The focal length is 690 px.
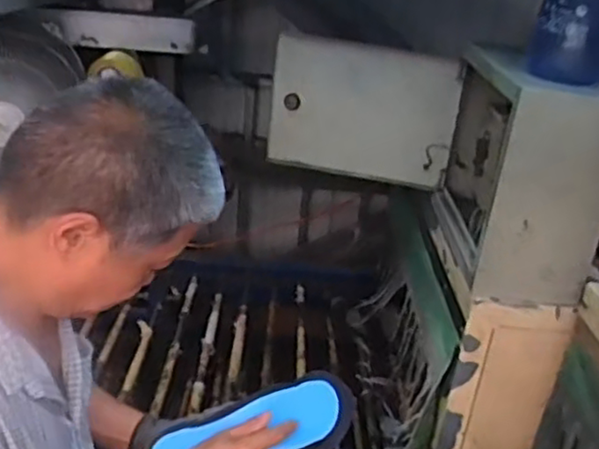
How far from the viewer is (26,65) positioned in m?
1.67

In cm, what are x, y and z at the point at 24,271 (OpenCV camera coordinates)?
(-28.7, 5.0, 72.4)

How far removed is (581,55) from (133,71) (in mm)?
1084

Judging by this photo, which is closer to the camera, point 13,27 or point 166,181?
point 166,181

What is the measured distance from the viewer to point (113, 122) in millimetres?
666

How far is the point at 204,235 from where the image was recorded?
251.8cm

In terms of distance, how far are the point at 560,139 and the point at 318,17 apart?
4.553ft

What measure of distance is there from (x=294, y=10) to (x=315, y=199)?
0.82 metres

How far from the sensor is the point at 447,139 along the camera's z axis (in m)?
1.45

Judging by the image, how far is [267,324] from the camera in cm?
171.4

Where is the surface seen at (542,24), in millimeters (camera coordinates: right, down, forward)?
(366, -300, 1050)

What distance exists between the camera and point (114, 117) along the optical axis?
26.29 inches

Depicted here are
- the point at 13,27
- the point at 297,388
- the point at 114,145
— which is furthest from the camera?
the point at 13,27

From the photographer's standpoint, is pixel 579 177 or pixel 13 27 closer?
pixel 579 177

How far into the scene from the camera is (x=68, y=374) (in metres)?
0.87

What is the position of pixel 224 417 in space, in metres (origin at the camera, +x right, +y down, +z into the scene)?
(-0.101, 0.262, 0.922)

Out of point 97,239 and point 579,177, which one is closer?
point 97,239

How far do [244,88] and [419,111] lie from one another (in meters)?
1.33

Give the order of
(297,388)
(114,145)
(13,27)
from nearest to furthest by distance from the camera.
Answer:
(114,145)
(297,388)
(13,27)

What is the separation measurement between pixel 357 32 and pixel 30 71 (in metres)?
1.00

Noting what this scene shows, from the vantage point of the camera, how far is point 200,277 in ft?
6.53

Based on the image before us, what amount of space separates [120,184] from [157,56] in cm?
136.7

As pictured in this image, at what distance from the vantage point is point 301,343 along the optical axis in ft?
5.44
